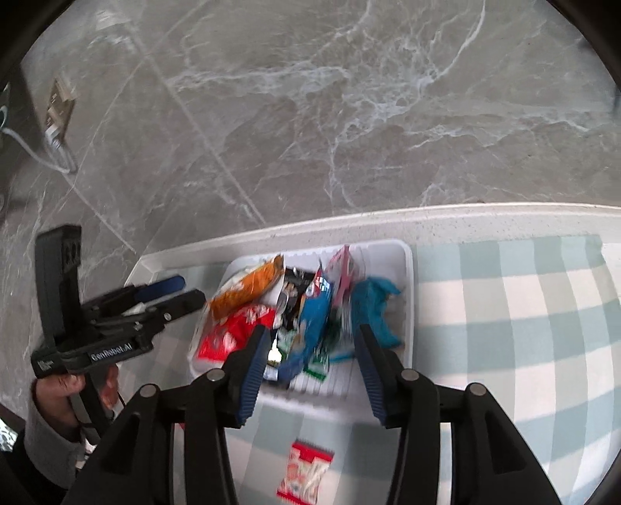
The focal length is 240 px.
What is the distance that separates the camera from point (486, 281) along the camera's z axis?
21.7 centimetres

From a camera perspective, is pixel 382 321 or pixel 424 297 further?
pixel 424 297

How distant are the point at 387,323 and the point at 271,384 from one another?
144 mm

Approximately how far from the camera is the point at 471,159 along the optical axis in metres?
0.179

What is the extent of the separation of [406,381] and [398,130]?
206 mm

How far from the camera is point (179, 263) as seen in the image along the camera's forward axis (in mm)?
473

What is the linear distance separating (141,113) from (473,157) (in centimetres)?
39.1

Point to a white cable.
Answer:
(29,151)

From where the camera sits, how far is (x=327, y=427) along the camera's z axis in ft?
0.653

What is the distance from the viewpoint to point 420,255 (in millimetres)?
270

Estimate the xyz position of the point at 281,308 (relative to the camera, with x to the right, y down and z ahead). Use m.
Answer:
(-0.034, 0.046, 0.264)

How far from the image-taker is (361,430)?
0.609 feet

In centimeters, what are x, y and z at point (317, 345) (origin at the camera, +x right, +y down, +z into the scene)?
(0.5, 7.2, 21.3)

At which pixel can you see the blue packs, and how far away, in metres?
[318,318], 0.223 metres

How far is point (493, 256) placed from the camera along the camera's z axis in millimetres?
224

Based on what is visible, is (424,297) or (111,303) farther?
(424,297)

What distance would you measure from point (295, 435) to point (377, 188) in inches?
11.03

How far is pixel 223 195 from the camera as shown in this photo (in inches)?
11.86

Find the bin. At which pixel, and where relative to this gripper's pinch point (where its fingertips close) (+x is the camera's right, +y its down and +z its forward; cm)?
[407, 272], offset (9.9, -3.1, 10.8)
